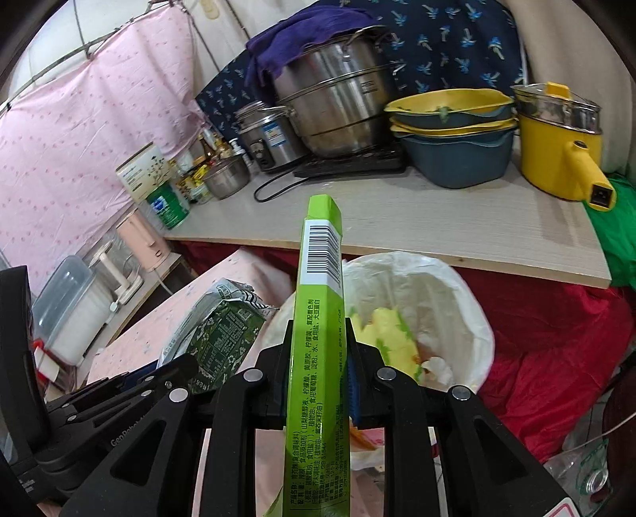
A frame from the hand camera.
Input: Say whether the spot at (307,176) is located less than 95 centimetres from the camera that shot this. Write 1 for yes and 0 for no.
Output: 1
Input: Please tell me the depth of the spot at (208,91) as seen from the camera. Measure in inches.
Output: approximately 36.1 inches
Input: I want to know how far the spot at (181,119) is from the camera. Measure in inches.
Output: approximately 37.7 inches
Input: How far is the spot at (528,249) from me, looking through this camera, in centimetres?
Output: approximately 21.2 centimetres
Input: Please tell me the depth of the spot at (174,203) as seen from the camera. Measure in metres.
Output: approximately 0.885 metres
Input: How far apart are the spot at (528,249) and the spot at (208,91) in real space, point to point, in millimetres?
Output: approximately 1386 millimetres
